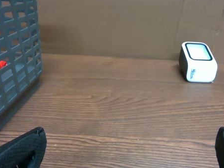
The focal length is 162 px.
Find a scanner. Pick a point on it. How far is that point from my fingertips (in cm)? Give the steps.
Where the fingertips would meet: pixel (127, 136), depth ≈ 9.5 cm
Scanner: pixel (198, 62), depth ≈ 45.7 cm
Ahead = object depth − fingertip depth = 45.7 − 9.5 = 36.2 cm
Right of the fingertips ≈ 20.0 cm
Down from the fingertips ≈ -8.1 cm
Distance = √(ahead² + right² + down²) = √(36.2² + 20.0² + (-8.1)²) = 42.1 cm
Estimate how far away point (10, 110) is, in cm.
30.6
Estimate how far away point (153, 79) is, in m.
0.474
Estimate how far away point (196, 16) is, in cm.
54.6
